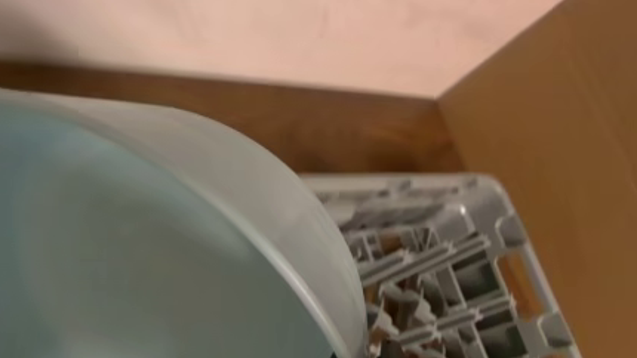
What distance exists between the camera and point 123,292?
0.146 metres

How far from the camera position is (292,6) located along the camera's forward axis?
384mm

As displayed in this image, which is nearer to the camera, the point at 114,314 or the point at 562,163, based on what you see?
the point at 114,314

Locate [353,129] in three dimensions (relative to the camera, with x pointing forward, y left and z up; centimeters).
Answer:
(51.7, -3.8, 5.2)

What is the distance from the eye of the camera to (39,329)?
0.465ft

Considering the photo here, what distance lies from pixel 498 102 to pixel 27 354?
55.2 centimetres

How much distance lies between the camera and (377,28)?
17.78 inches

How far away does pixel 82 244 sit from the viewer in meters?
0.139

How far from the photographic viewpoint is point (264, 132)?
17.26 inches

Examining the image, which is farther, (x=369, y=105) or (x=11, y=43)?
(x=369, y=105)

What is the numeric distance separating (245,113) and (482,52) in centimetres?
30.6

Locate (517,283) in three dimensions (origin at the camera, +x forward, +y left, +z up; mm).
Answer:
(419, -182, -95)

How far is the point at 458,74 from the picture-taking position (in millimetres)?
606

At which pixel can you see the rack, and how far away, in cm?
(483, 312), 43.0 cm

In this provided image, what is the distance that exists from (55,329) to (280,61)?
343 millimetres

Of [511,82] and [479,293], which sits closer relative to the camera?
[479,293]

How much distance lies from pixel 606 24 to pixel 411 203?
11.65 inches

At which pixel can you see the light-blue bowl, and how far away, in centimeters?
[83,269], 14.2 centimeters

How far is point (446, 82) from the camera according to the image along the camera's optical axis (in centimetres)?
61.3
